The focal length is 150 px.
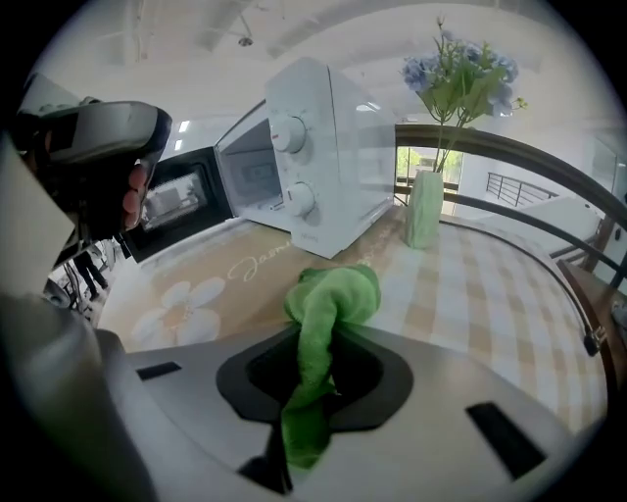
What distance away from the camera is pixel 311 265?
22.4 cm

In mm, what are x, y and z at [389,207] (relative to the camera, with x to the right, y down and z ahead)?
(191, -110, 362)

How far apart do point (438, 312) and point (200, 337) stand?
26.6cm

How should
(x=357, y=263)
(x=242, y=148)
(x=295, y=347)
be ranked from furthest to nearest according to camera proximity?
(x=242, y=148) > (x=357, y=263) > (x=295, y=347)

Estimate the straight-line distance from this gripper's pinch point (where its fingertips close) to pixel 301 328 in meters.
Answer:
0.017

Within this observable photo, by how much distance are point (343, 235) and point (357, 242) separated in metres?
0.071

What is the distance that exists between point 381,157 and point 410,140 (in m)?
0.320

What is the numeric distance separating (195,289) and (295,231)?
19.1 cm

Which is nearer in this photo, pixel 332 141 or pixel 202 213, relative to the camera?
pixel 332 141

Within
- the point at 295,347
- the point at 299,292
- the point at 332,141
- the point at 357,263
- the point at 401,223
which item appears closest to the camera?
the point at 295,347

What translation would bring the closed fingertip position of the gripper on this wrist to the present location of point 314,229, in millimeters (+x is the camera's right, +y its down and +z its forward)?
(4, -78, 89)

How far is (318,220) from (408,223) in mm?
156

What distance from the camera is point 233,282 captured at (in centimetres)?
20.5

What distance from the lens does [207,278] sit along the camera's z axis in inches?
8.60

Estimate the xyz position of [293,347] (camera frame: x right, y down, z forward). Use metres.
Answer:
(-0.015, 0.061, 0.081)

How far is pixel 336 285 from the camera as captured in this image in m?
0.105

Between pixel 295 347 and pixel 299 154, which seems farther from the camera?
pixel 299 154

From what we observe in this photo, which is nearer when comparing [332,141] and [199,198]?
[332,141]

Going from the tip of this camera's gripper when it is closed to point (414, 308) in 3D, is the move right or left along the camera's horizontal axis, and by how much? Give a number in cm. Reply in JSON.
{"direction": "right", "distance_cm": 11.4}

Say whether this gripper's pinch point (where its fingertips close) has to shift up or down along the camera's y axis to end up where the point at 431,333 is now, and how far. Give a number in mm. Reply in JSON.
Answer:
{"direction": "down", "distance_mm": 29}

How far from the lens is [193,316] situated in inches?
6.00

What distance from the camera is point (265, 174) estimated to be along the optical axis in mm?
512

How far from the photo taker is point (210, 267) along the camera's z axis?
0.814 ft

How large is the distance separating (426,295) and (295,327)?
0.514ft

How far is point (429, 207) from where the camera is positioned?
0.184 m

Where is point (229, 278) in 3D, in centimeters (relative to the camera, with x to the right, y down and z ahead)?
(-14.0, 4.8, 21.5)

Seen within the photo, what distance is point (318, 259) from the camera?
23.6 centimetres
